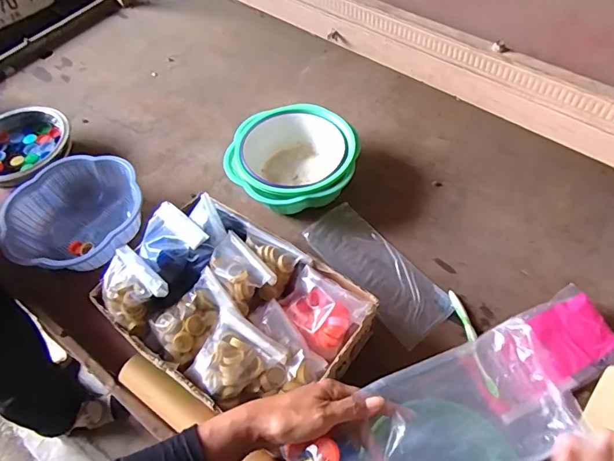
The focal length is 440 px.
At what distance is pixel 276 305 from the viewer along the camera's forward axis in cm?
66.2

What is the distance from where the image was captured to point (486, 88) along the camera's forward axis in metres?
0.495

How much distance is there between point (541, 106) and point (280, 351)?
435 mm

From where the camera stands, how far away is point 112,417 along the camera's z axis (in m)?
1.347

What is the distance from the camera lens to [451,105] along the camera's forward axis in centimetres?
100.1

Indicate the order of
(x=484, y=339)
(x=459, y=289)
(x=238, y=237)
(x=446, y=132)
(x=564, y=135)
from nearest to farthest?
(x=484, y=339) < (x=564, y=135) < (x=238, y=237) < (x=459, y=289) < (x=446, y=132)

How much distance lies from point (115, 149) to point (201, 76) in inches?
11.65

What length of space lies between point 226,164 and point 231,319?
0.362m

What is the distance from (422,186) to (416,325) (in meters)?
0.296

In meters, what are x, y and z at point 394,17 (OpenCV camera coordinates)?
(0.102, -0.247, 0.512)

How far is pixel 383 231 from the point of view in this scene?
851mm

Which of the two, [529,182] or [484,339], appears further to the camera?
[529,182]

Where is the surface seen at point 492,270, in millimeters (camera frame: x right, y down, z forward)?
(331, 72, 788)

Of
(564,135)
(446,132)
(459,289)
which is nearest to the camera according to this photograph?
(564,135)

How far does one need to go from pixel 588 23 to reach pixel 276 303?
53.1cm

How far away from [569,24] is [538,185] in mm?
423

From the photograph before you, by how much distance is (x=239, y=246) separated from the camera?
68.0 centimetres

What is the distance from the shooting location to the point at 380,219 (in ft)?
2.836

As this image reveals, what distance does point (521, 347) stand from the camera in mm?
405

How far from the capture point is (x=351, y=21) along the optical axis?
55.9 cm

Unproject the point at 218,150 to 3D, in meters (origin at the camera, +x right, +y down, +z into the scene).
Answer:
(-0.202, -0.182, 1.002)

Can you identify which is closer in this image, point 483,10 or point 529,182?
point 483,10
